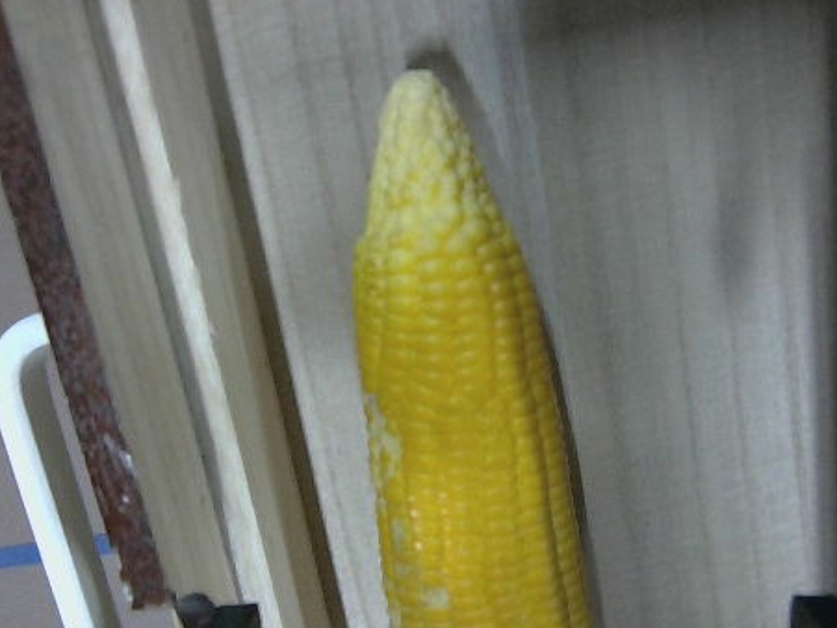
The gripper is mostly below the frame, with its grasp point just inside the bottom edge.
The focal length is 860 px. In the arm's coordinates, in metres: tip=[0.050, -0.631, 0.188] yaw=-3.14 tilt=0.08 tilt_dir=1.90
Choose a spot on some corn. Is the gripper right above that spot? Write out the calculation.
Corn: at (476, 476)
Spot straight below the gripper: (506, 548)
Gap right in the picture ≈ -0.006 m
Gap up in the picture ≈ 0.017 m
Picture right, in the arm's axes = (cos(yaw), sin(yaw)) = (cos(-3.14), sin(-3.14)) = (-1.000, -0.002)
Picture up, in the arm's axes = (-sin(yaw), cos(yaw)) = (0.002, -1.000)
Move = gap right · picture right + gap up · picture up = -0.006 · (-1.000, -0.002) + 0.017 · (0.002, -1.000) = (0.006, -0.017) m
Target = tip + move = (0.050, -0.631) + (0.006, -0.017) = (0.056, -0.648) m
Distance to move = √(0.006² + (-0.017)²) = 0.018 m
Lined up (within 0.02 m)? 0.018 < 0.02, so yes
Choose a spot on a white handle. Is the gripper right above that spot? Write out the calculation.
White handle: at (41, 495)
Spot straight below the gripper: (506, 548)
Gap right in the picture ≈ -0.106 m
Gap up in the picture ≈ 0.010 m
Picture right, in the arm's axes = (cos(yaw), sin(yaw)) = (cos(-3.14), sin(-3.14)) = (-1.000, -0.002)
Picture up, in the arm's axes = (-sin(yaw), cos(yaw)) = (0.002, -1.000)
Move = gap right · picture right + gap up · picture up = -0.106 · (-1.000, -0.002) + 0.010 · (0.002, -1.000) = (0.106, -0.010) m
Target = tip + move = (0.050, -0.631) + (0.106, -0.010) = (0.156, -0.641) m
Distance to move = √(0.106² + (-0.010)²) = 0.106 m
Lined up (within 0.02 m)? 0.106 ≥ 0.02, so no
